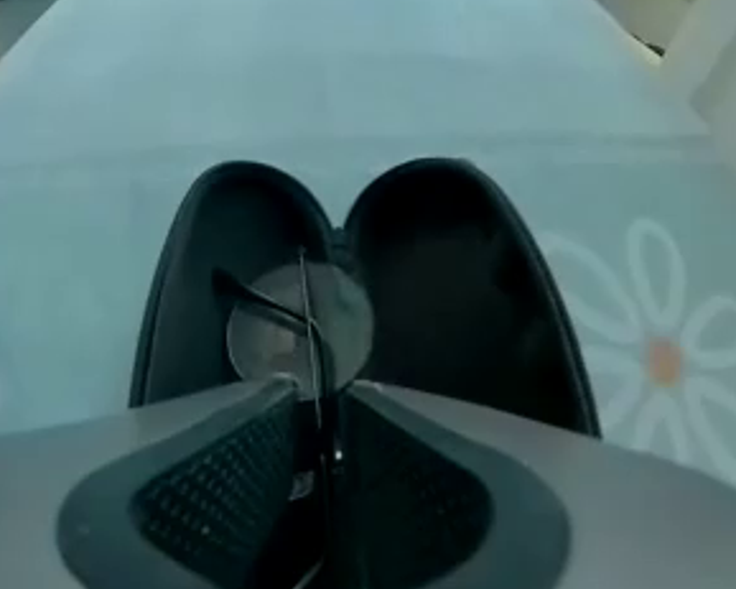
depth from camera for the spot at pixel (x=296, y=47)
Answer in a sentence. The camera is separated from the spot at pixel (x=296, y=47) by 22.6 centimeters.
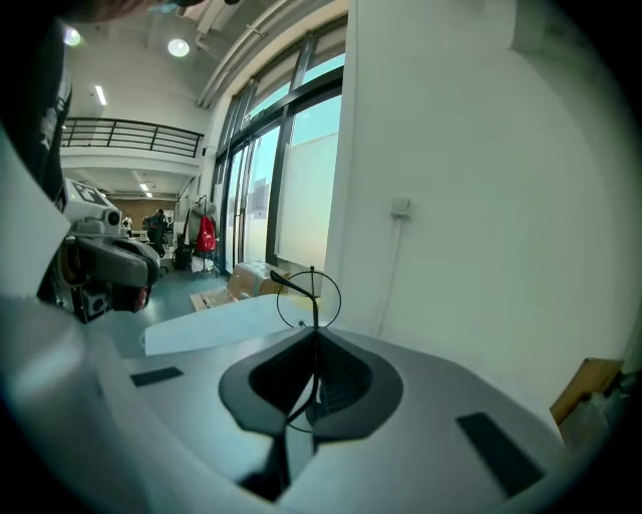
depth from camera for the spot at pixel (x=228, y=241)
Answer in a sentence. The camera is separated from the spot at pixel (x=228, y=241) by 253.4 centimeters.
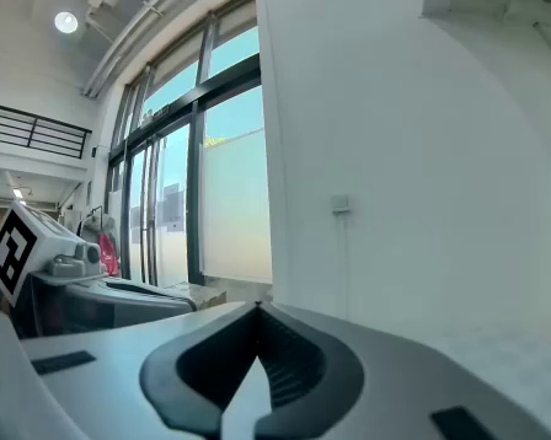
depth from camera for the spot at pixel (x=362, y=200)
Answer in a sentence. The camera is separated from the spot at pixel (x=362, y=200) by 83.2 centimeters.
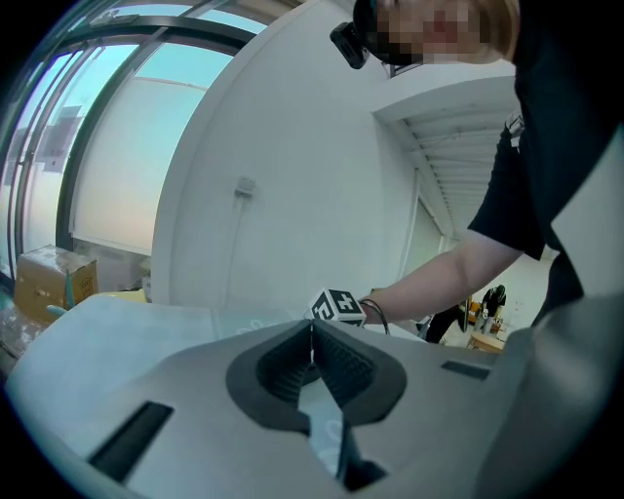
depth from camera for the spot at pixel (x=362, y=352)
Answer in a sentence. The camera is separated from the spot at pixel (x=362, y=352) by 6.4 centimeters.
